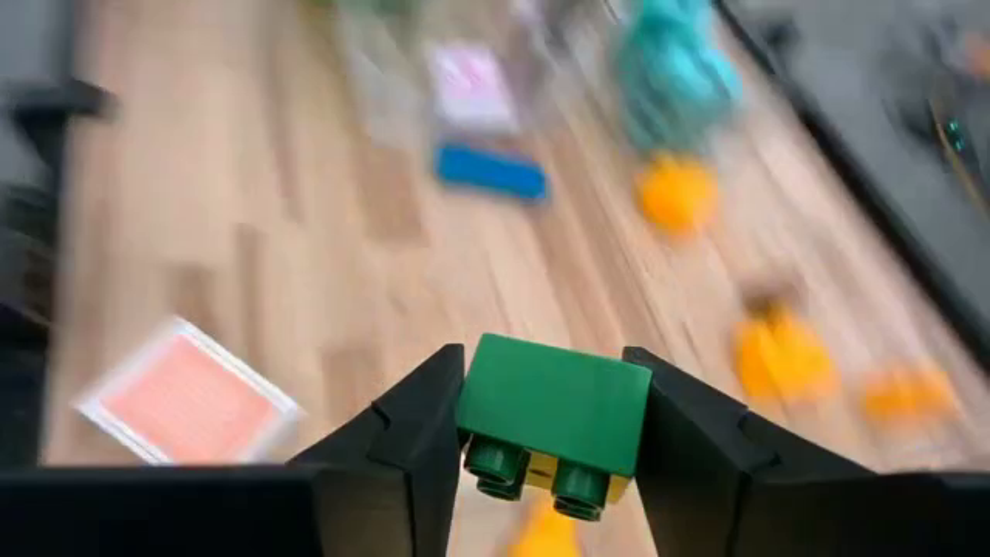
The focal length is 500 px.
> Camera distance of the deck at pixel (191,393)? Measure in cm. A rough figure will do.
around 28 centimetres
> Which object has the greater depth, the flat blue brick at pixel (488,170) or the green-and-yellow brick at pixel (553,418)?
the flat blue brick
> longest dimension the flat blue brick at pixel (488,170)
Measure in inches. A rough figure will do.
around 4 inches
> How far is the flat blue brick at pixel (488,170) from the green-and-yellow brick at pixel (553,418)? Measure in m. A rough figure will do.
around 0.36 metres
